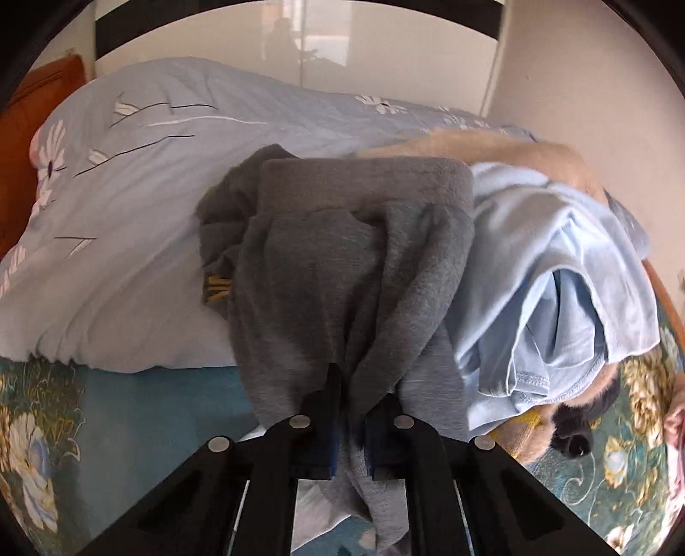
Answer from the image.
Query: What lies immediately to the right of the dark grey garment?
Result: A light blue piece of clothing lies immediately to its right.
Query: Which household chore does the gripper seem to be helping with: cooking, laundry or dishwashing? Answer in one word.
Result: Laundry
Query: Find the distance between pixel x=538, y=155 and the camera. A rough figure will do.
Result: 16 cm
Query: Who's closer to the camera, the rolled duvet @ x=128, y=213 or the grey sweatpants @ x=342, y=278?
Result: The grey sweatpants
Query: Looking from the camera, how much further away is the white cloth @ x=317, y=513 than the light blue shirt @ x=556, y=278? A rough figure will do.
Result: 5 cm
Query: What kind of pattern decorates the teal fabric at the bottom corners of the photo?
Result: It has a floral pattern with pale and yellowish blooms and leaves.
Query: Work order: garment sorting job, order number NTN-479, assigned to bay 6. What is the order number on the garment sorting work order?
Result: NTN-479
